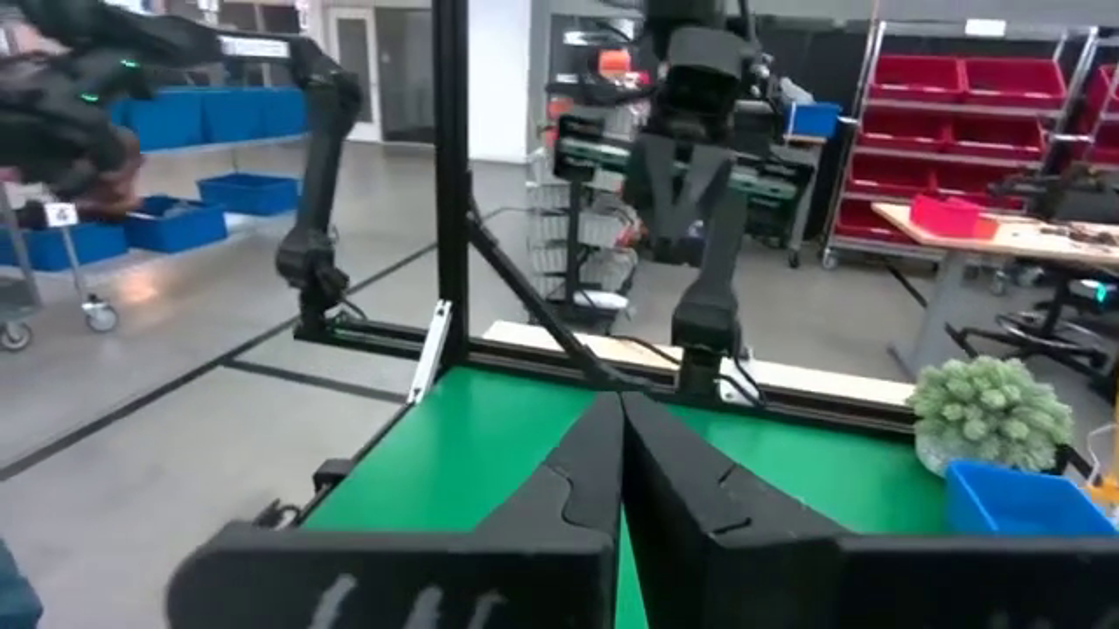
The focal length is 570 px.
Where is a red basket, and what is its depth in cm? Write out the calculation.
Pixel: (922, 79)
Edges: (917, 56), (917, 100)
Apparent size = 100 - 56 = 44 px
Physical size: about 30.6 cm
Distance from the camera = focal length * physical size / apparent size = 570 * 30.6 / 44 = 396.4 cm
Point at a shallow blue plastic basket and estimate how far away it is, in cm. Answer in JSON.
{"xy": [1004, 500], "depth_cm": 56.7}
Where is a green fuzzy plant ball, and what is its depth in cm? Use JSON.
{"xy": [997, 418], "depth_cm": 59.8}
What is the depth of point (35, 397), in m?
2.26
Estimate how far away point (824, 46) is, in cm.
412.1
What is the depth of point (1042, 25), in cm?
369.7
